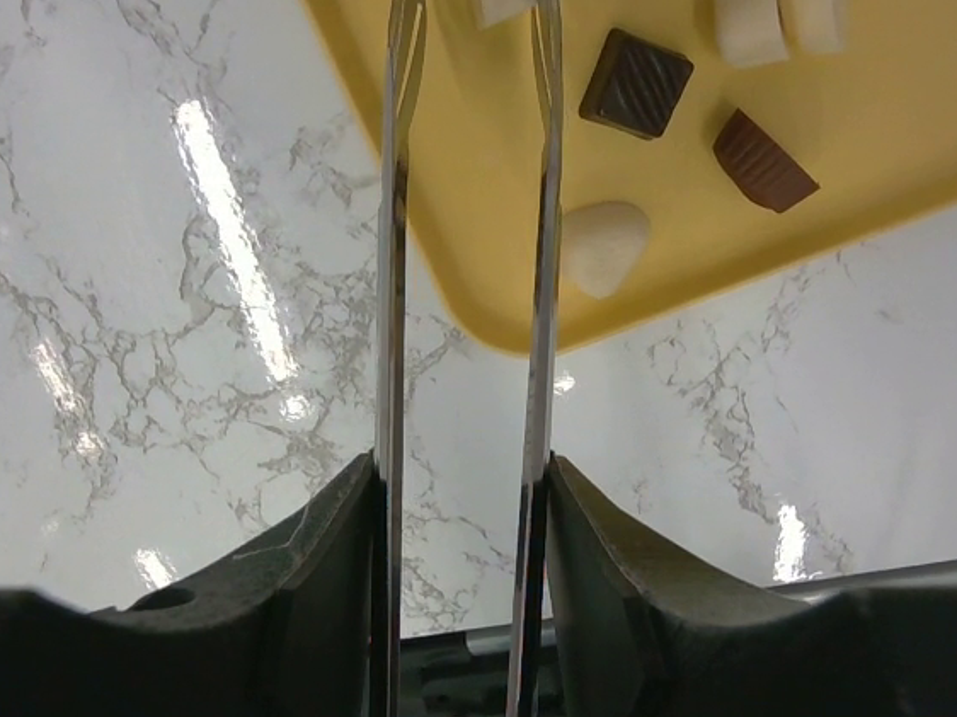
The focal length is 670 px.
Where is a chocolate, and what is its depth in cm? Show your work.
Pixel: (637, 84)
Edges: (595, 71), (677, 105)
Apparent size = sqrt((677 - 595)^2 + (105 - 71)^2) = 89 px
Actual size ≈ 2.7 cm
Depth = focal length * actual size / apparent size = 670 * 2.7 / 89 = 20.3 cm
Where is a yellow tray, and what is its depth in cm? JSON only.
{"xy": [915, 86], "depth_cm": 21.1}
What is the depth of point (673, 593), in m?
0.073
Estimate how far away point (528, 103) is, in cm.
21.2
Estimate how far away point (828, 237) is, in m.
0.227
